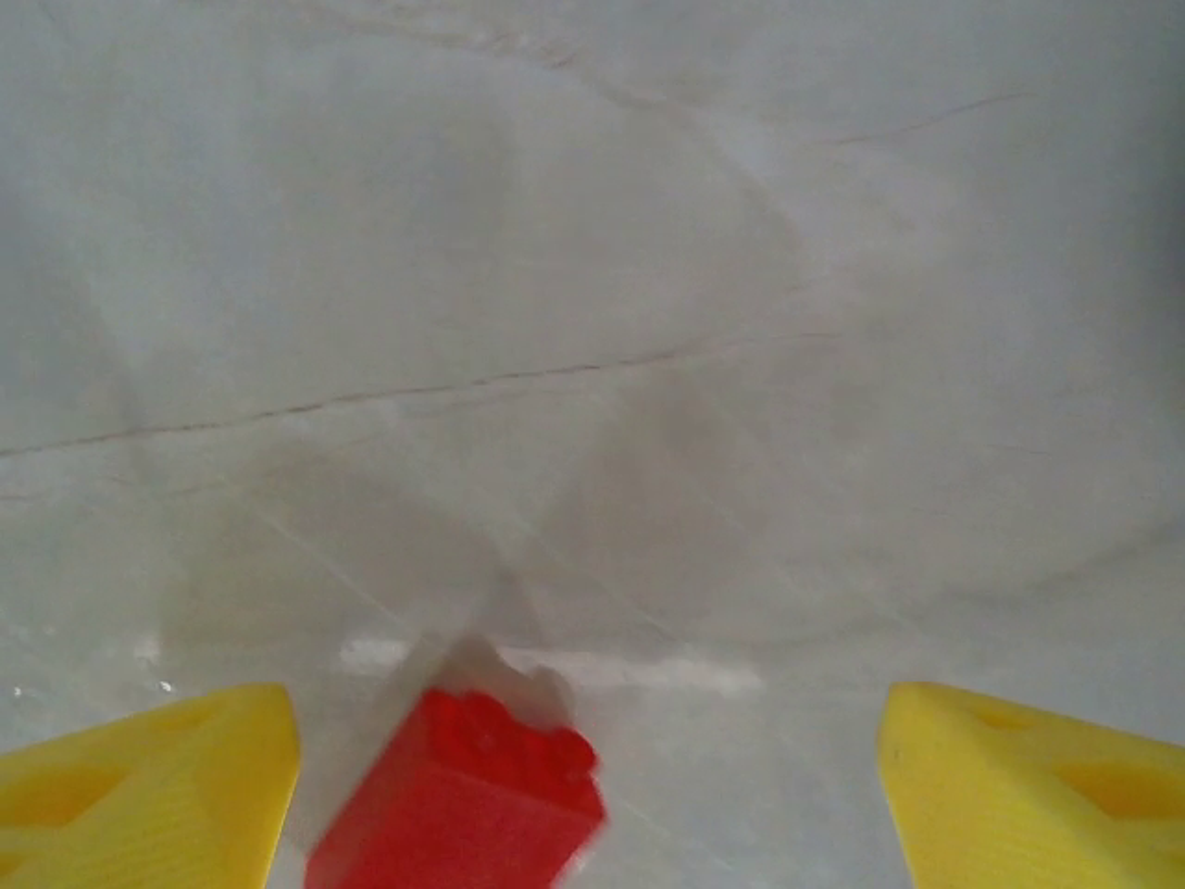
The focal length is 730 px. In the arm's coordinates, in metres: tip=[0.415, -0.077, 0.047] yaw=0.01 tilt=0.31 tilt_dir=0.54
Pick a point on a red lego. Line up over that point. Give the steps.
Red lego: pixel (460, 815)
Spot straight below the gripper: (547, 630)
Offset right in the picture ≈ -0.016 m
Offset up in the picture ≈ -0.020 m
Picture right, in the arm's axes = (cos(yaw), sin(yaw)) = (cos(0.01), sin(0.01)) = (1.000, 0.010)
Picture up, in the arm's axes = (-sin(yaw), cos(yaw)) = (-0.010, 1.000)
Move = offset right × picture right + offset up × picture up = -0.016 × (1.000, 0.010) + (-0.020) × (-0.010, 1.000) = (-0.016, -0.020) m
New position = tip + move = (0.415, -0.077) + (-0.016, -0.020) = (0.399, -0.097) m
Distance to move = √((-0.016)² + (-0.020)²) = 0.026 m
Lined up before moving (within 0.02 m)? 0.026 ≥ 0.02, so no
